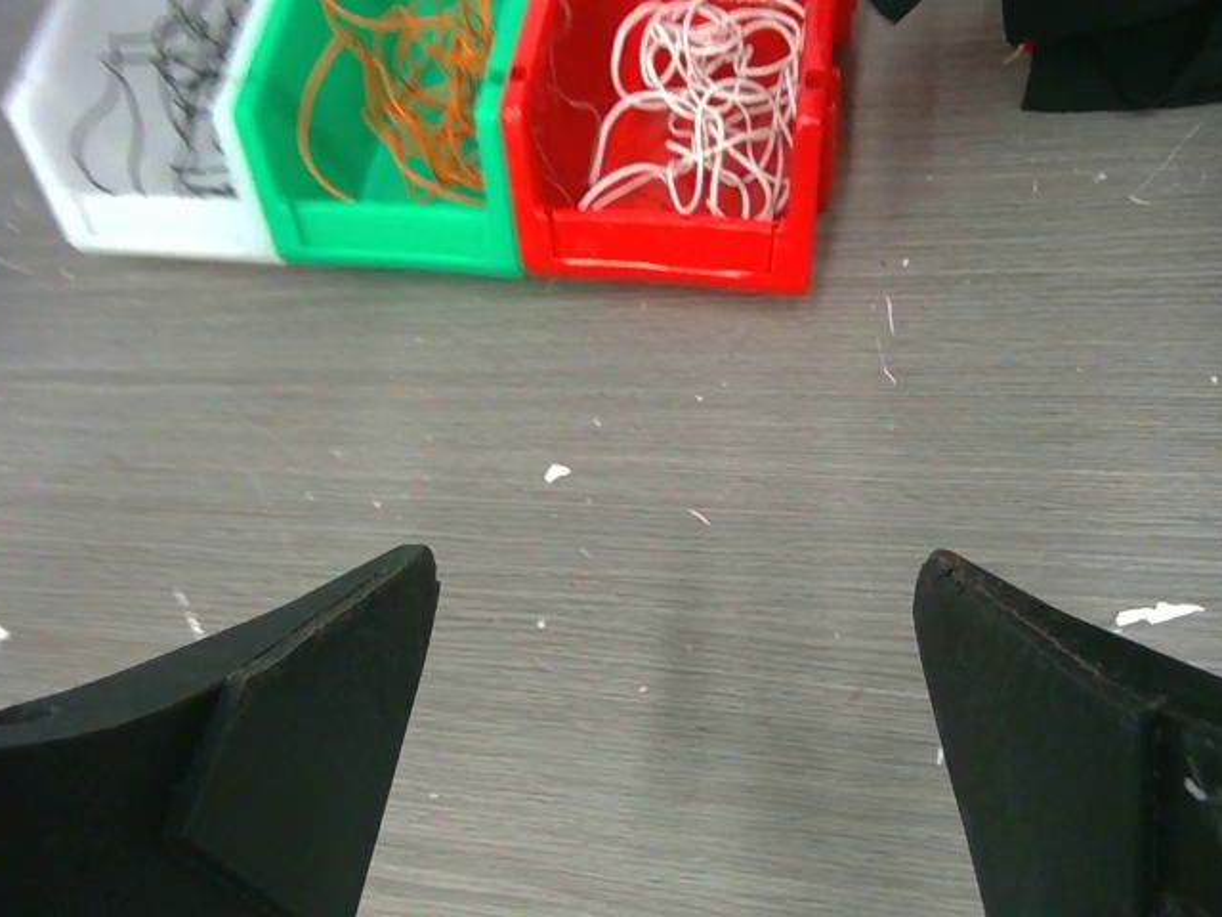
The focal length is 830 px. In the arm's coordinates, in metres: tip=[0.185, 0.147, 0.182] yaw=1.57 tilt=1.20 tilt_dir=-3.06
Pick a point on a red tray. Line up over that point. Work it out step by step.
Red tray: at (642, 243)
Spot straight below the gripper: (774, 656)
Offset right in the image ≈ -0.041 m
Offset up in the image ≈ 0.156 m
Image right, in the arm's axes = (cos(yaw), sin(yaw)) = (cos(1.57), sin(1.57)) = (0.001, 1.000)
Image up, in the arm's axes = (-sin(yaw), cos(yaw)) = (-1.000, 0.001)
Move = offset right · image right + offset up · image up = -0.041 · (0.001, 1.000) + 0.156 · (-1.000, 0.001) = (-0.156, -0.041) m
New position = tip + move = (0.185, 0.147) + (-0.156, -0.041) = (0.029, 0.106) m
Length of the move = √((-0.156)² + (-0.041)²) = 0.161 m
Lined up before moving (within 0.02 m)? 0.161 ≥ 0.02, so no
